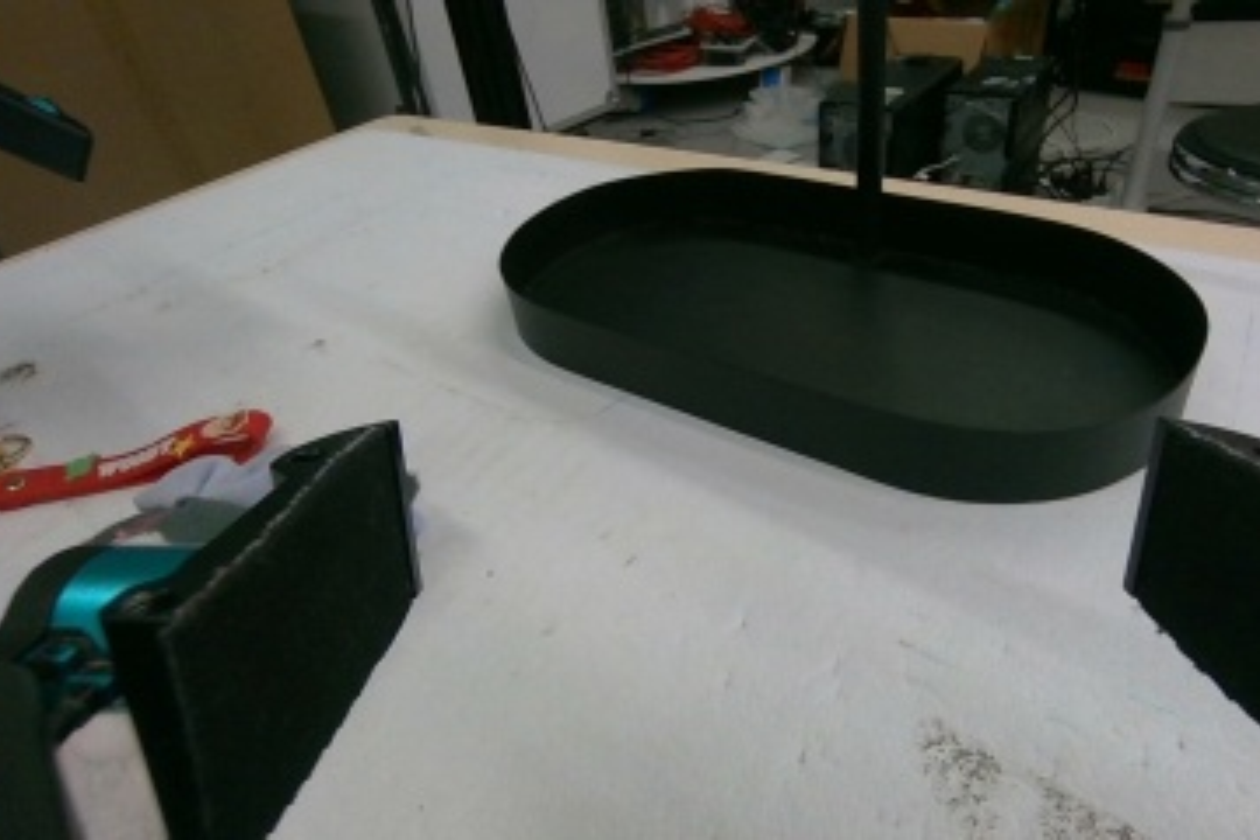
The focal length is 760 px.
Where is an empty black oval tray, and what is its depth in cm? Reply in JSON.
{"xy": [859, 428], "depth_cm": 24.3}
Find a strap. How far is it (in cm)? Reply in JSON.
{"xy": [120, 460], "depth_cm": 30.5}
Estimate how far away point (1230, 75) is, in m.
1.47
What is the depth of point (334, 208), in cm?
51.7
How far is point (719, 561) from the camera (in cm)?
23.1
